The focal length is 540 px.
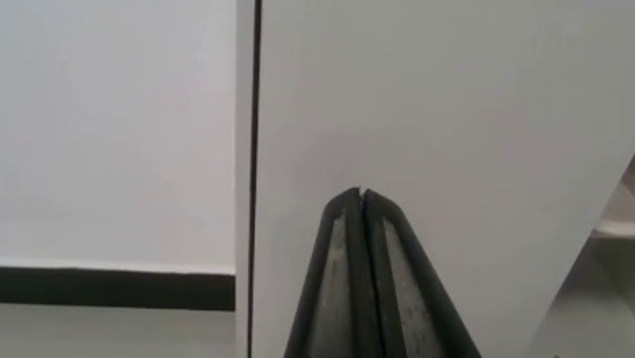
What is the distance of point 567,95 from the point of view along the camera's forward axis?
0.304 metres

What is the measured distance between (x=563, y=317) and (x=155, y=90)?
55.8 cm

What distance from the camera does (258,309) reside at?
1.222 ft

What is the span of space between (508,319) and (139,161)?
447 mm

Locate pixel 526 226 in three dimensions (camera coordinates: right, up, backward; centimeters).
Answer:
(14.1, -3.2, -35.9)

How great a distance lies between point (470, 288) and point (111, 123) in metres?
0.435

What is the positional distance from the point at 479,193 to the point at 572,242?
93 millimetres

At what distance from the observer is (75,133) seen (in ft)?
2.018

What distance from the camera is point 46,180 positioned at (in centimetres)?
64.7

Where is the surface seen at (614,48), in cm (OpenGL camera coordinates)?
(15.8, 6.9, -29.1)

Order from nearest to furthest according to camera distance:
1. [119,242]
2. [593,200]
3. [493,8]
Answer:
[493,8] < [593,200] < [119,242]

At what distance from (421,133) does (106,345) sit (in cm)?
57.4

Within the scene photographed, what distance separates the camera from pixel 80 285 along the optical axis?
28.49 inches

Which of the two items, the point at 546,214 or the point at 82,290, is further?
the point at 82,290

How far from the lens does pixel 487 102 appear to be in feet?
0.987

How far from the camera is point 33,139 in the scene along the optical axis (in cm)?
61.8

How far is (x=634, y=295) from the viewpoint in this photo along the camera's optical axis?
0.679 meters

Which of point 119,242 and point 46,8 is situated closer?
point 46,8

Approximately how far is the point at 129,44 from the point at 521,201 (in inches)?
16.56

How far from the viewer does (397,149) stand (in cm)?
31.1

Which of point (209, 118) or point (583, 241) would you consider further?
point (209, 118)

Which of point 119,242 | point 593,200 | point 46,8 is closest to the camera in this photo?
point 593,200

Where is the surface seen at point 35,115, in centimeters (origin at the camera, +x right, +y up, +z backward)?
(-31.6, 7.0, -60.3)
